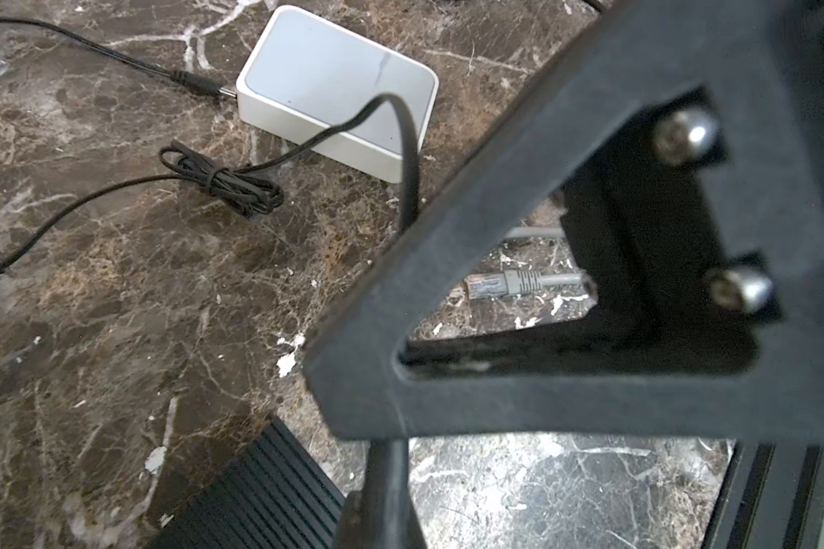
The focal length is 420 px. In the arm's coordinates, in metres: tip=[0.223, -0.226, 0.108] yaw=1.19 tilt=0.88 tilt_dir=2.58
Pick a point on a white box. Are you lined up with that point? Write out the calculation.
White box: pixel (313, 75)
Where the gripper would land, going straight down: (329, 492)
Offset right in the image ≈ -0.015 m
Offset up in the image ≈ 0.196 m
Image right, in the arm's axes = (cos(yaw), sin(yaw)) = (cos(1.19), sin(1.19)) = (0.372, 0.928)
Image up, in the arm's axes = (-sin(yaw), cos(yaw)) = (-0.928, 0.372)
Move = offset right × image right + offset up × image up = -0.015 × (0.372, 0.928) + 0.196 × (-0.928, 0.372) = (-0.187, 0.059) m
Target = tip + move = (0.223, -0.226) + (-0.187, 0.059) = (0.036, -0.167) m
Length of the move = √((-0.187)² + 0.059²) = 0.196 m
Lined up (within 0.02 m)? 0.196 ≥ 0.02, so no
